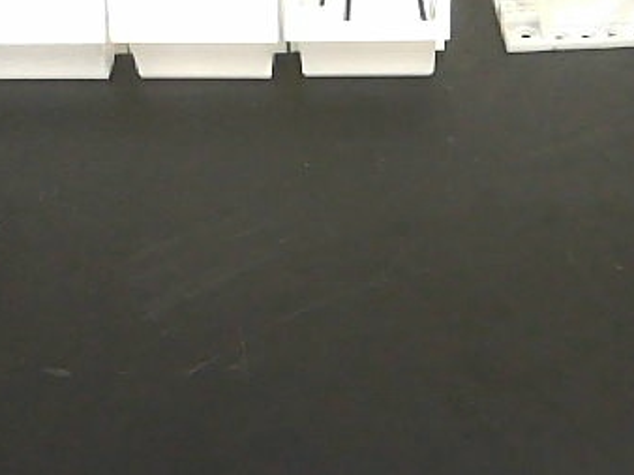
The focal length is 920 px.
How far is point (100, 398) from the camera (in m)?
0.652
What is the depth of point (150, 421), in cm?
64.0
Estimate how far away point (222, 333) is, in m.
0.690
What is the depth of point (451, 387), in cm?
66.5
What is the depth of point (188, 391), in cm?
65.7
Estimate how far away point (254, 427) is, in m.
0.637
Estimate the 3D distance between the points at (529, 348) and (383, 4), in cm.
51.0
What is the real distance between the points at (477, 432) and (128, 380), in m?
0.252
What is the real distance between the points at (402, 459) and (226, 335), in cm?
17.0
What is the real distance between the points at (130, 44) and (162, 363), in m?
0.371
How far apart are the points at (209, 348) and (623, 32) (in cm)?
56.8
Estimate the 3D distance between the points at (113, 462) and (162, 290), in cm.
15.7
